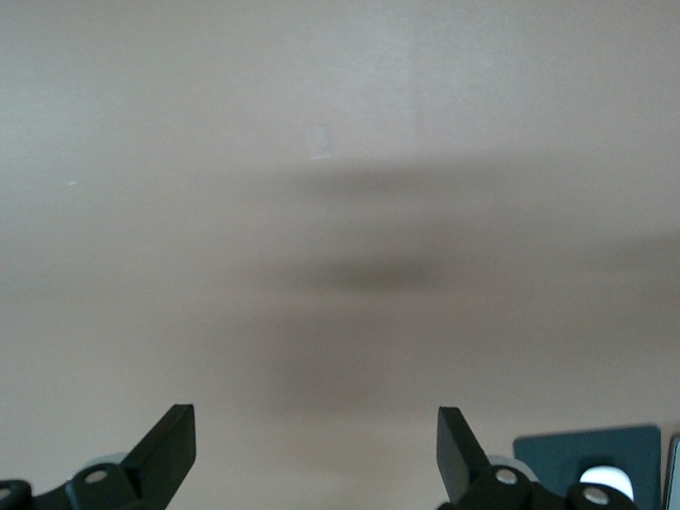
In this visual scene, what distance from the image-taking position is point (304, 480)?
55.3 centimetres

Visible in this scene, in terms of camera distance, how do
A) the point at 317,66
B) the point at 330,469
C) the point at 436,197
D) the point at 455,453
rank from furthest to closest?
the point at 330,469
the point at 436,197
the point at 317,66
the point at 455,453

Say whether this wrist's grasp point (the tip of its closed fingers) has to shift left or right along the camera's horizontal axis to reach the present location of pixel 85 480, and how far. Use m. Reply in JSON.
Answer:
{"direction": "left", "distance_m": 0.054}

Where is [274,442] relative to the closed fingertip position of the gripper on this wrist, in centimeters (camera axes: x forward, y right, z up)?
(37.3, -8.0, -17.7)

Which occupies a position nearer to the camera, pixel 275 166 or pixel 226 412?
pixel 275 166

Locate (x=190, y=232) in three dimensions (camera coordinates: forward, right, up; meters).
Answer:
(0.455, -0.169, 0.031)

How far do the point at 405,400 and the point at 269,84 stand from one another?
37.9cm

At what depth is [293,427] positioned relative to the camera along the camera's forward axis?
52.5 centimetres

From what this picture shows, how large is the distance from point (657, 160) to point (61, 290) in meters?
0.659

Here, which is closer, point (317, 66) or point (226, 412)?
point (317, 66)

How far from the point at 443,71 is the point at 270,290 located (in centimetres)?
28.5

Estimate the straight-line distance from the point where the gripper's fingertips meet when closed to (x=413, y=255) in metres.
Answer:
0.290

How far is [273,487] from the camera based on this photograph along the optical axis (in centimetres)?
56.3

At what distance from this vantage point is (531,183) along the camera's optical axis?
0.396m

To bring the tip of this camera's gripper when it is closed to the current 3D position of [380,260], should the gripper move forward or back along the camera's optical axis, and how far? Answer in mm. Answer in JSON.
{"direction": "forward", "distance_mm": 275}

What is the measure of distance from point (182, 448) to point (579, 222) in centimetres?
40.2

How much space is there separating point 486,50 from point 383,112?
0.104 metres

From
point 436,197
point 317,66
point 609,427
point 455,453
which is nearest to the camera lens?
point 455,453

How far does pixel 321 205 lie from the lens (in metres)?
0.429

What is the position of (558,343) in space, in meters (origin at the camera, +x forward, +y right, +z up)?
(0.446, 0.234, -0.092)

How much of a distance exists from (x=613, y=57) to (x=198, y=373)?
0.548 metres

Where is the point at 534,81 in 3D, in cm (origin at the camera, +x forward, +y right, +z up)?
(36.7, 17.2, 16.0)

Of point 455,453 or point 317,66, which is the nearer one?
point 455,453

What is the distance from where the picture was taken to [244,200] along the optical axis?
0.436m

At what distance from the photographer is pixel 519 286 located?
431 mm

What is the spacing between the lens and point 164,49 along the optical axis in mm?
394

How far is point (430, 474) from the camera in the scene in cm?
52.4
